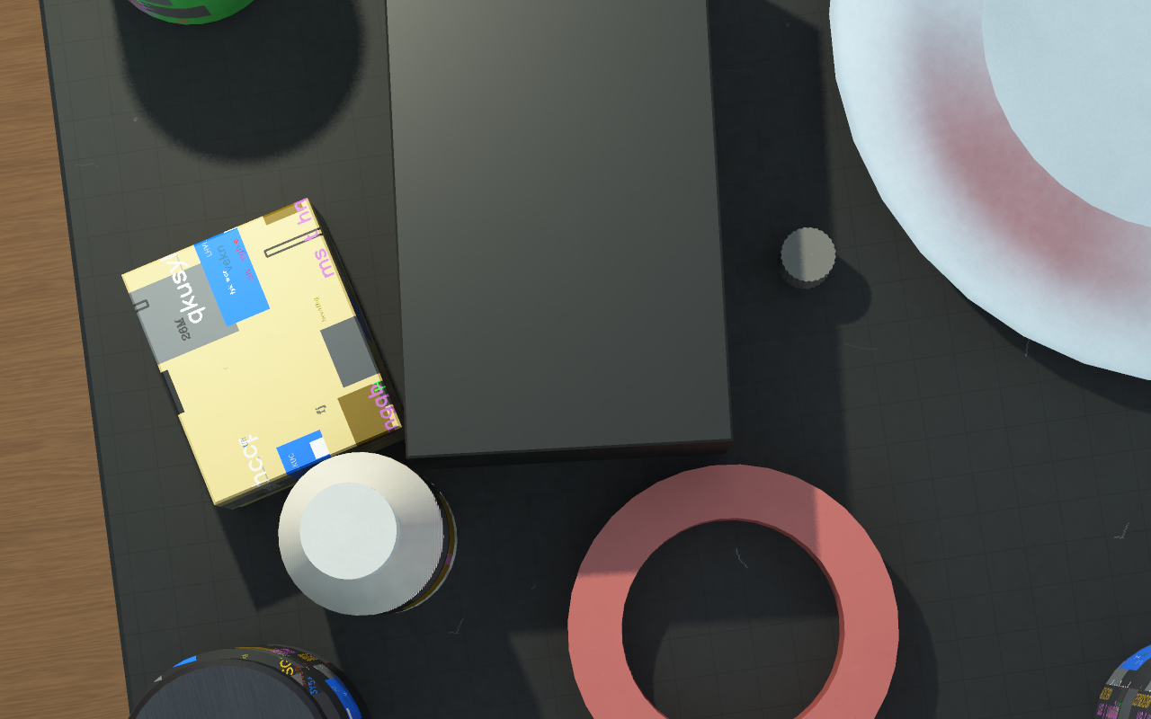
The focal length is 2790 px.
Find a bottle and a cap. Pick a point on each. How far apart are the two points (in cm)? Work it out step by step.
Bottle: at (367, 536), depth ≈ 86.2 cm
Cap: at (806, 258), depth ≈ 96.2 cm
Difference in the image plane ≈ 16.9 cm
Depth difference = 96.2 - 86.2 = 10.0 cm
Total distance = √(difference in the image plane² + depth difference²) = √(16.9² + 10.0²) = 19.6 cm
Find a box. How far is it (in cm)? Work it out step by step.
Pixel: (265, 354)
Edge pixels: (217, 235), (312, 467)
Apparent size = √((312 - 217)² + (467 - 235)²) = 251 px
True size ≈ 8.5 cm
Depth = focal length · true size / apparent size = 2790 · 8.5 / 251 = 94.5 cm
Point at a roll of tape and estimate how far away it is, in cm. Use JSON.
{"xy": [747, 502], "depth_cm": 95.4}
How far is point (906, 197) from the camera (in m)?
0.965
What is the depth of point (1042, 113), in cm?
98.3
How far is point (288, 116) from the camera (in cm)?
99.3
